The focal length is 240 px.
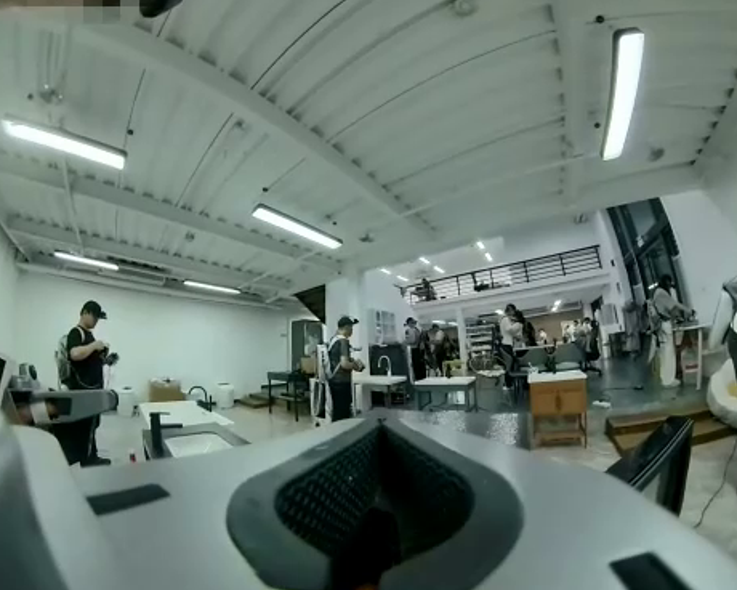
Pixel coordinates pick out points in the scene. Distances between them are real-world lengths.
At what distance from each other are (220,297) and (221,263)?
0.868 m

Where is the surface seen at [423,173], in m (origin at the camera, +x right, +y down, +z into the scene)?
(0.550, -1.242, 2.281)

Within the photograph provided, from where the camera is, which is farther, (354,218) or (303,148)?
(354,218)

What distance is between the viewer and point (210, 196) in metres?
2.383

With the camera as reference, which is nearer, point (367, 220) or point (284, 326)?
point (367, 220)

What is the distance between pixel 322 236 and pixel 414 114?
5.428 feet

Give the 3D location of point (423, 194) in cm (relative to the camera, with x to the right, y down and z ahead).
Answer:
(62.4, -115.8, 261.7)

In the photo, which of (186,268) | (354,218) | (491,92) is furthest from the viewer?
(186,268)

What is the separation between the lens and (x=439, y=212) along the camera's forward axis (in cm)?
296.9

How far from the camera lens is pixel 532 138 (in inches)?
66.29

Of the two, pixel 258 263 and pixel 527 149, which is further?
pixel 258 263

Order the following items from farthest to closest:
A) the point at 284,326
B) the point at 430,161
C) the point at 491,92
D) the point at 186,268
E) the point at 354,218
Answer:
the point at 284,326, the point at 186,268, the point at 354,218, the point at 430,161, the point at 491,92

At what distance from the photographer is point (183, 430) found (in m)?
1.165

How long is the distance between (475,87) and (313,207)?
2.075m

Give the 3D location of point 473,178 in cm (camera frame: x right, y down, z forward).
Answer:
(111.0, -126.1, 231.2)

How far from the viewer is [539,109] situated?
1379 mm

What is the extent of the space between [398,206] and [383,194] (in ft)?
0.958

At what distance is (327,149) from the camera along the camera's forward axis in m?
1.835

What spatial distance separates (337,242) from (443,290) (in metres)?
2.391

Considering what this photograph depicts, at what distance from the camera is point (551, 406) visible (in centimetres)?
196.0

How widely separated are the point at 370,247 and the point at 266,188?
6.438 feet

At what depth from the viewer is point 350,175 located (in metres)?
2.024

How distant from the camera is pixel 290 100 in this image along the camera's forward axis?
4.708ft
